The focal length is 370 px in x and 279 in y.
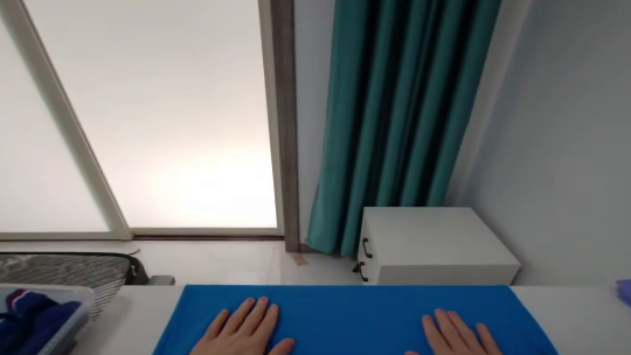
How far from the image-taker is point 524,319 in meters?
0.466

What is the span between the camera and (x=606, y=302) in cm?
55.8

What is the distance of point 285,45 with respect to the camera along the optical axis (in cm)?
119.5

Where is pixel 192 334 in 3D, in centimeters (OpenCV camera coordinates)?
(-15.7, 26.7, 44.6)

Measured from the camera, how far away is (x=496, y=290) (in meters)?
0.529

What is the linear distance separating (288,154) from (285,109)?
23.3 cm

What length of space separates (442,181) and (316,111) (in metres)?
0.572

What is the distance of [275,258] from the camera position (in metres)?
1.793

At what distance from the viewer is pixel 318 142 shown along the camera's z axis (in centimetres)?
132.1

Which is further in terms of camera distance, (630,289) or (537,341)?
(630,289)

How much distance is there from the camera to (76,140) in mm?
1525

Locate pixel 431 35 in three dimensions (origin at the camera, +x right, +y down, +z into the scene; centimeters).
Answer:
(31.9, -50.7, 105.5)

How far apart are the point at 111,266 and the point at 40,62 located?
0.997 metres

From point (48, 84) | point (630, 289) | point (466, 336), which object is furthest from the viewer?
point (48, 84)

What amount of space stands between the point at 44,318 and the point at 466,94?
1.194 meters

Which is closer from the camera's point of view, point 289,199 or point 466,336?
point 466,336

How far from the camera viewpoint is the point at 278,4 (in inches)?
44.58

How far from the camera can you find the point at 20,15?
1.240 metres

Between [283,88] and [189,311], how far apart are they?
39.81 inches

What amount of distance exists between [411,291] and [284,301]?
0.633ft

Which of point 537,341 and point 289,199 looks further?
point 289,199

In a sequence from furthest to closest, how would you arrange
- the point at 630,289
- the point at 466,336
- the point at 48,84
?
the point at 48,84
the point at 630,289
the point at 466,336

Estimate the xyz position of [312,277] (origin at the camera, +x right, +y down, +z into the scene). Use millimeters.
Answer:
(-11, 607, 1612)
